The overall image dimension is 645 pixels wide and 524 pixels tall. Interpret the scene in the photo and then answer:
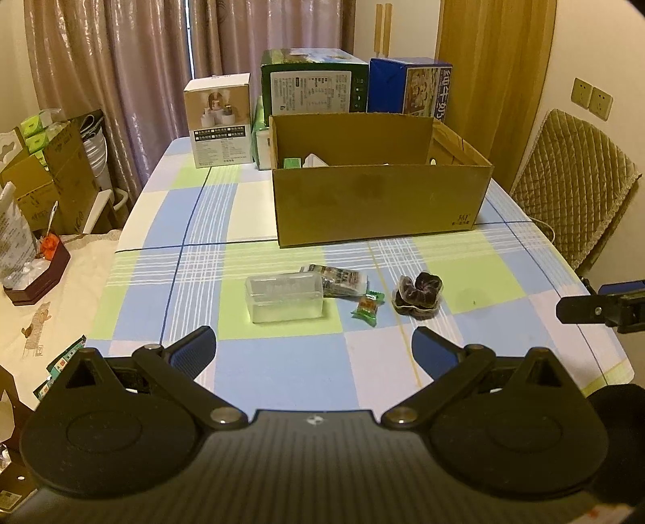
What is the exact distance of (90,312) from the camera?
2.113 feet

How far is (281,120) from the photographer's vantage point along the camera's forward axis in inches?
19.82

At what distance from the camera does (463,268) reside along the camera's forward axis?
1.387 ft

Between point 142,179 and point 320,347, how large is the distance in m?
1.718

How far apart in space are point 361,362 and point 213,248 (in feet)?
0.895

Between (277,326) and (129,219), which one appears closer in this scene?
(277,326)

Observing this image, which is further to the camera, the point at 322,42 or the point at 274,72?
the point at 322,42

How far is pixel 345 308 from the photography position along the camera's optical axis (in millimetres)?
369

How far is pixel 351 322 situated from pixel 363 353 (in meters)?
0.043

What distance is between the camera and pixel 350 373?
0.307 metres

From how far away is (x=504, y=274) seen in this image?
0.413 m

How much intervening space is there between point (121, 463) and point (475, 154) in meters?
0.533

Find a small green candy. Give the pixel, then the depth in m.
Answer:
(366, 308), 0.354 m

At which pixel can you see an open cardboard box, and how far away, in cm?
[379,205], 41.4 cm

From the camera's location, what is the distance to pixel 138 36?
98.5 centimetres

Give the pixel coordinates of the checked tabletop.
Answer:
[282, 379]

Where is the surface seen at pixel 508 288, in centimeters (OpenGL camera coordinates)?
(29.0, -4.5, -39.0)

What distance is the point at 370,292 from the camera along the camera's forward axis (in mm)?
368

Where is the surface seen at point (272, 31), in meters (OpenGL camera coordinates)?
(-0.212, 1.092, -1.133)

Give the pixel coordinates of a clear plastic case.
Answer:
(285,297)

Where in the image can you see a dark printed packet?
(342, 280)

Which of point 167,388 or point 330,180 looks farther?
point 330,180
